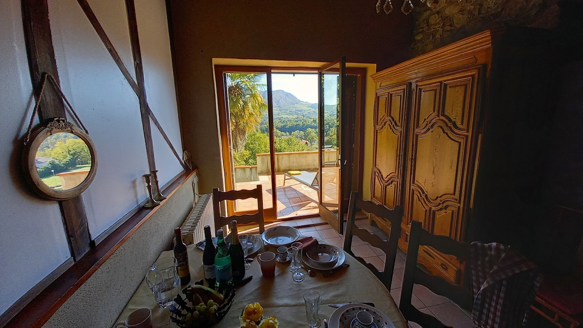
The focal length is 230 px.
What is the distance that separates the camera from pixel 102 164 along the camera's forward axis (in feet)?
3.64

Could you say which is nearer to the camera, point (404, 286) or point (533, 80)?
point (404, 286)

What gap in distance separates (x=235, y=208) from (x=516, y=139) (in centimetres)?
307

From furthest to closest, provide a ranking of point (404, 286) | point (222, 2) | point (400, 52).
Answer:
point (400, 52), point (222, 2), point (404, 286)

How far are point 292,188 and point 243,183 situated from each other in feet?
4.09

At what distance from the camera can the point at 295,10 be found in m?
2.65

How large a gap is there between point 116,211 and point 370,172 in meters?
2.86

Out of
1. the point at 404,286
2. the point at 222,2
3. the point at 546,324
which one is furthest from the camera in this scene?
the point at 222,2

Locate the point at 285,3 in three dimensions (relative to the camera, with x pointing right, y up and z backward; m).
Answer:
(-0.06, 1.82, -2.62)

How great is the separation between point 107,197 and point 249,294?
84cm

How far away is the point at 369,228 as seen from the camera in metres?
3.16

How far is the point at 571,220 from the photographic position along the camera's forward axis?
150 cm

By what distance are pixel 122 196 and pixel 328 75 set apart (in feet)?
8.30

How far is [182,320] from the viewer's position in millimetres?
800

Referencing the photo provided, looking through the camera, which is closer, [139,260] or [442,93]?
[139,260]

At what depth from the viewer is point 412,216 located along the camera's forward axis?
2.30 metres

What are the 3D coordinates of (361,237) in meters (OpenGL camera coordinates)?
(0.45, -0.47, -1.48)

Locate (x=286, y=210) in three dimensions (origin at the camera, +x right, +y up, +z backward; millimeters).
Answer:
(-76, -764, -3775)

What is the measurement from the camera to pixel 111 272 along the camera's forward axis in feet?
3.32

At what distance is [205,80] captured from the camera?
8.57ft

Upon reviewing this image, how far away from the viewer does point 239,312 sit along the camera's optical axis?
95cm

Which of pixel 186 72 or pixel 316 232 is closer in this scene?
pixel 186 72

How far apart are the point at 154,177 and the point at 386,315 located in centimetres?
154
